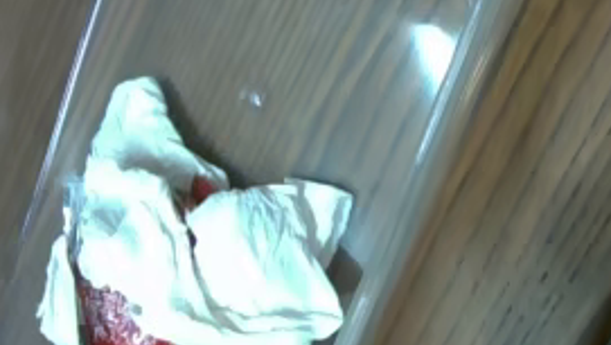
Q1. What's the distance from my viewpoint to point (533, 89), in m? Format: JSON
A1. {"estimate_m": 0.251}

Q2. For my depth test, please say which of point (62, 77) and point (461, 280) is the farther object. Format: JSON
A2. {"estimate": "point (62, 77)"}

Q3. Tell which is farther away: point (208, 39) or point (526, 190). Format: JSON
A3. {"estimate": "point (208, 39)"}

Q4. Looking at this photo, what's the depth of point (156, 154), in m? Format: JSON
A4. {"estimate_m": 0.287}

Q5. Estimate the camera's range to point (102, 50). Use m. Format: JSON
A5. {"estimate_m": 0.321}

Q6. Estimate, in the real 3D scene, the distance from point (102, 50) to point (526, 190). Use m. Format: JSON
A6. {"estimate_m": 0.184}

